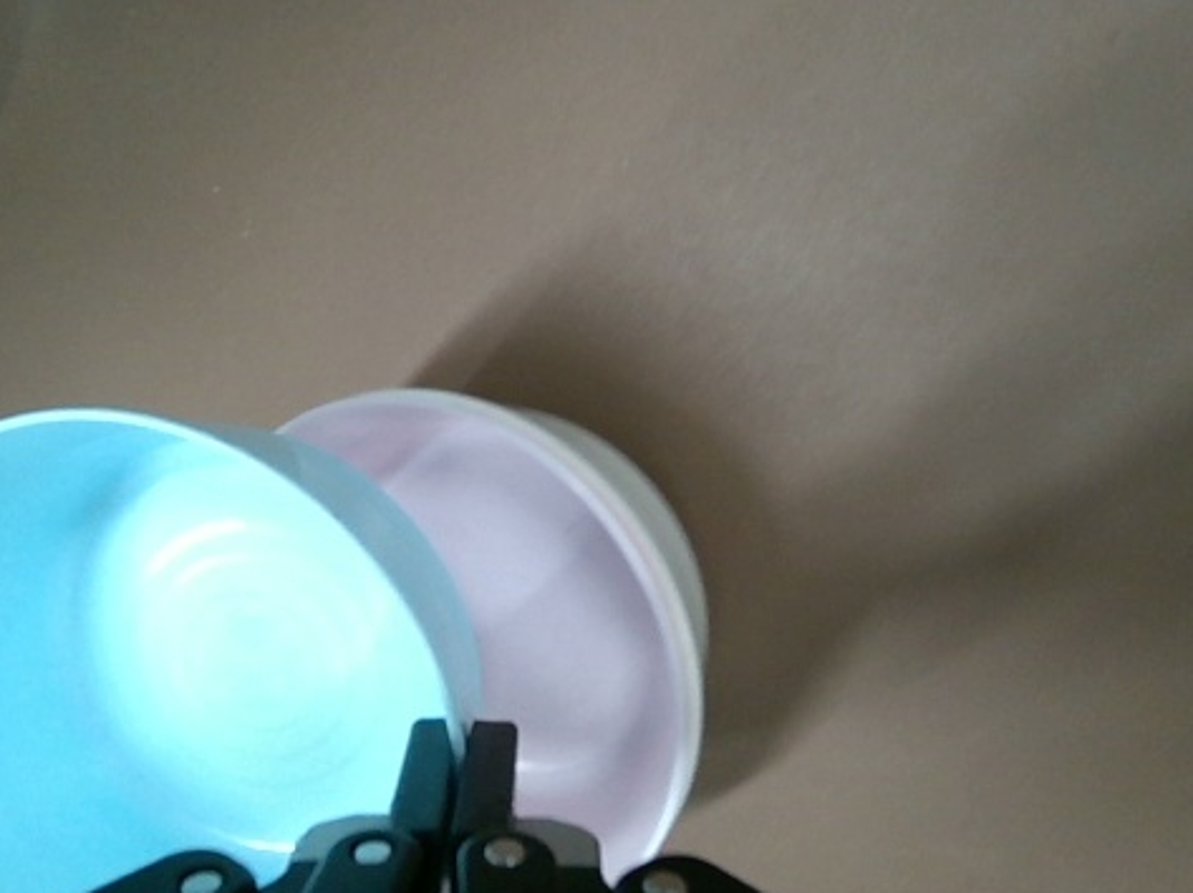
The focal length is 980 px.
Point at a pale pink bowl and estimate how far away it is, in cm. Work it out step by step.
Pixel: (563, 586)
Endpoints: (427, 389), (683, 801)
Size in the image = √((683 − 427)² + (801 − 389)²) = 485 px
Actual size ≈ 11.1 cm
Distance from the camera = focal length × actual size ÷ size in the image = 980 × 11.1 ÷ 485 = 22.4 cm
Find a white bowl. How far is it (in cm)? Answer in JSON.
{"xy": [682, 556], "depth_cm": 22.3}
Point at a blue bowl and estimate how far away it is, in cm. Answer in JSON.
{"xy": [127, 649], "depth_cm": 19.6}
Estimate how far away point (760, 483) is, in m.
0.22
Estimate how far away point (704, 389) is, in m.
0.22
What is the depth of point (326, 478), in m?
0.16
